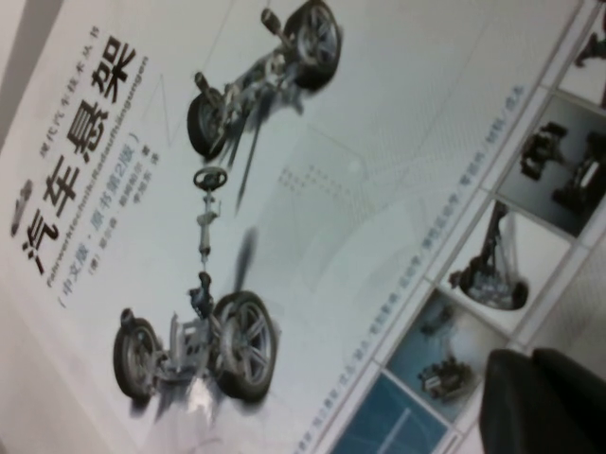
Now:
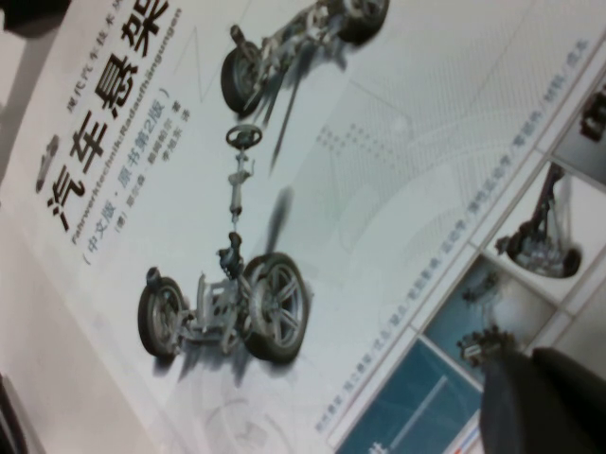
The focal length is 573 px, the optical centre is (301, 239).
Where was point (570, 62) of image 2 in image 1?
[508, 106]
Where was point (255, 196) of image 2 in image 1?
[222, 236]
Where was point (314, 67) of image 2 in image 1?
[274, 112]
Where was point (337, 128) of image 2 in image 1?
[298, 169]
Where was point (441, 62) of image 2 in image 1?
[391, 106]
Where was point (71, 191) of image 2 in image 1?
[45, 234]
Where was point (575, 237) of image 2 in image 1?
[521, 271]
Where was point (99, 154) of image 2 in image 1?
[72, 198]
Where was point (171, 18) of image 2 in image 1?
[139, 66]
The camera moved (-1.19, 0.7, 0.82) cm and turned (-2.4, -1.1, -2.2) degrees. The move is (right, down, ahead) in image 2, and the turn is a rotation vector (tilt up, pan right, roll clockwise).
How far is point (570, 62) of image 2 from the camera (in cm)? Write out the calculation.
Match in image 1: (508, 106)
Lens distortion: small
Without the rotation = (508, 106) rotated by (2.4, 1.1, 2.2) degrees = (528, 88)
Shift in x = 528 - 570 = -42 px
Pixels from centre = 528 - 301 = 227 px
Depth = (focal length * move right - pixels from centre * move ahead) / shift = (573 * (-1.19) - 227 * 0.82) / (-42) = (-681.87 - 186.14) / (-42) = -868.01 / (-42) = 20.7 cm
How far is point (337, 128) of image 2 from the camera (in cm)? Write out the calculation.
Match in image 1: (298, 169)
Lens distortion: small
Without the rotation = (298, 169) rotated by (2.4, 1.1, 2.2) degrees = (312, 145)
Shift in x = 312 - 337 = -25 px
Pixels from centre = 312 - 301 = 11 px
Depth = (focal length * move right - pixels from centre * move ahead) / shift = (573 * (-1.19) - 11 * 0.82) / (-25) = (-681.87 - 9.02) / (-25) = -690.89 / (-25) = 27.6 cm
